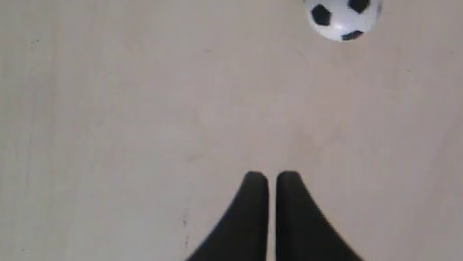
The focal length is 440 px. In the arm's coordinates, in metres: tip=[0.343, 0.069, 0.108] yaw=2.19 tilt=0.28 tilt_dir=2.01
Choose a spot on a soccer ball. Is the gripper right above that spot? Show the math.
Soccer ball: pixel (344, 4)
Where the gripper would land: (214, 63)
Offset right in the picture ≈ 0.050 m
Offset up in the picture ≈ 0.036 m
Picture right, in the arm's axes = (cos(yaw), sin(yaw)) = (cos(2.19), sin(2.19)) = (-0.580, 0.814)
Picture up, in the arm's axes = (-sin(yaw), cos(yaw)) = (-0.814, -0.580)
Move = offset right * picture right + offset up * picture up = 0.050 * (-0.580, 0.814) + 0.036 * (-0.814, -0.580) = (-0.058, 0.020) m
New position = tip + move = (0.343, 0.069) + (-0.058, 0.020) = (0.285, 0.089) m
Distance to move = sqrt((-0.058)^2 + 0.020^2) = 0.061 m
Lined up (within 0.02 m)? 0.061 >= 0.02, so no
